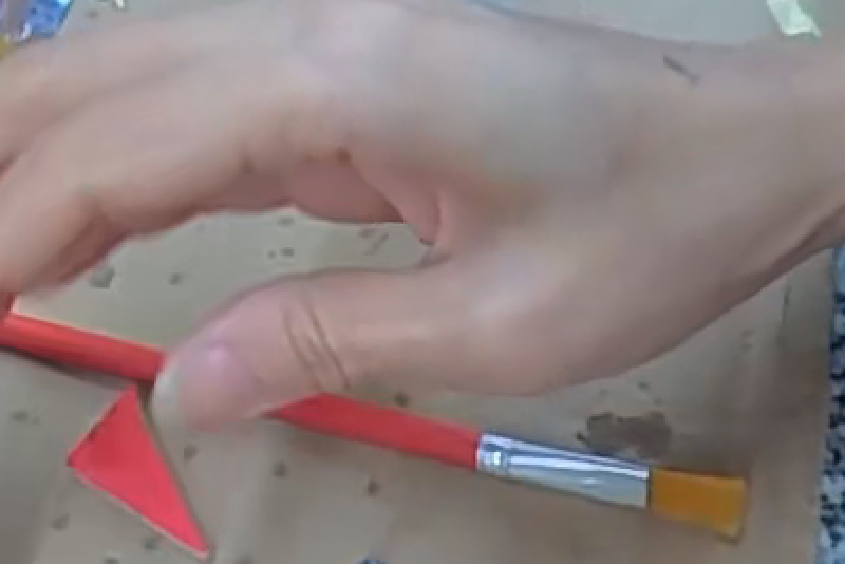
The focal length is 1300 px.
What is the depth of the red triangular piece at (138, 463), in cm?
25.8
